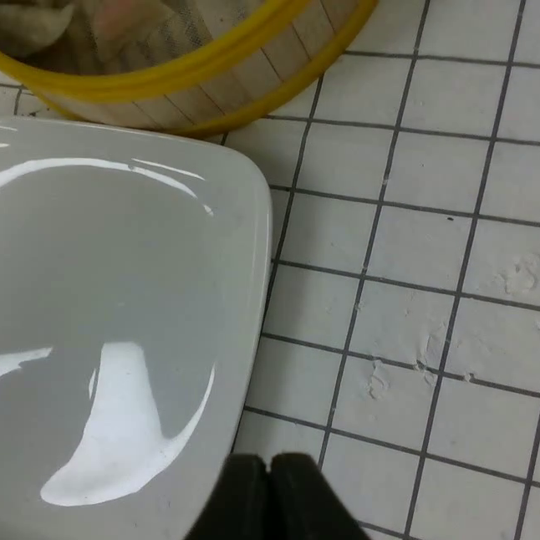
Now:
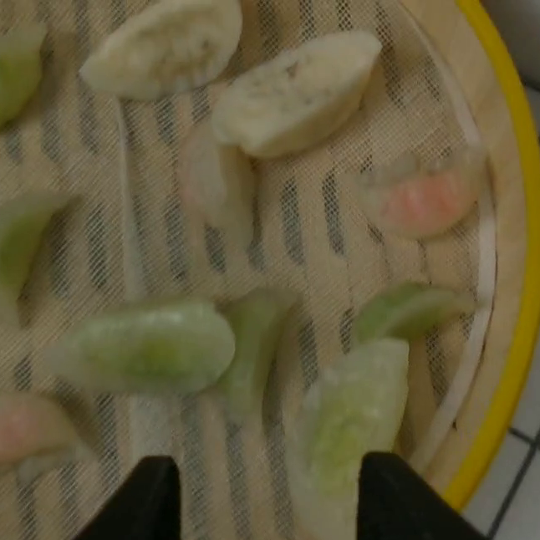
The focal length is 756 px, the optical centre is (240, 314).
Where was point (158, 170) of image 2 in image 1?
out of view
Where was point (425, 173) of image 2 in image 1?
out of view
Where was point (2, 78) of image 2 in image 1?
out of view
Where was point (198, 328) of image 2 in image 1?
out of view
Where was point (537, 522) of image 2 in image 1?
out of view
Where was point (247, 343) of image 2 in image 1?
out of view
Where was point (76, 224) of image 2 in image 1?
out of view
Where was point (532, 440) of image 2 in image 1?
out of view
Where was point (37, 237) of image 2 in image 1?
out of view
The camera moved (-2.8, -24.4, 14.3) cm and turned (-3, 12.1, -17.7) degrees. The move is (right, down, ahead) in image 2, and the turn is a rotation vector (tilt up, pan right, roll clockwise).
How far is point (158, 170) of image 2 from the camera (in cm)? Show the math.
In image 1: out of view, so can't triangulate
Estimated depth ≈ 25.8 cm
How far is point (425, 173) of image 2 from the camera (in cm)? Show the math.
In image 1: out of view, so can't triangulate
Estimated depth ≈ 25.0 cm
